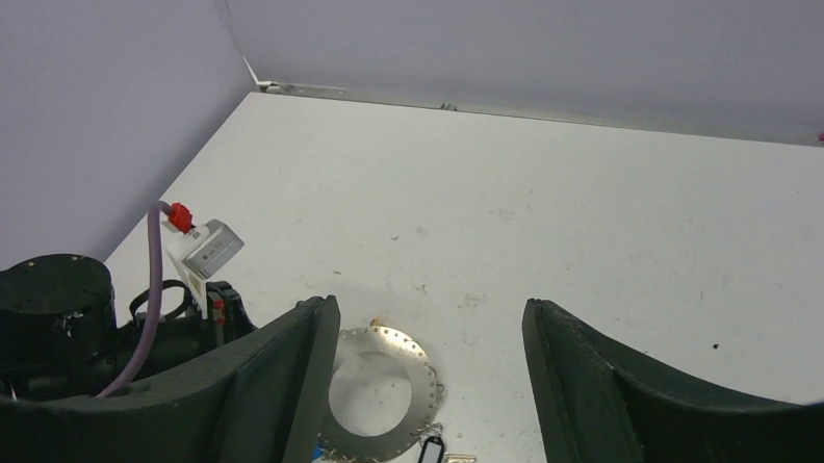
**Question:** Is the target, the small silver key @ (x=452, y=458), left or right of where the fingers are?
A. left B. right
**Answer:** B

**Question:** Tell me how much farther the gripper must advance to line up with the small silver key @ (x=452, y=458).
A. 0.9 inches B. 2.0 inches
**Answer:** B

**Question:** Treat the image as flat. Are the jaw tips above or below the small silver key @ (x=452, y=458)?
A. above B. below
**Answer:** A

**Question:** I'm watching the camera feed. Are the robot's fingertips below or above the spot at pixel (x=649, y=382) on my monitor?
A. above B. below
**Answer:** A

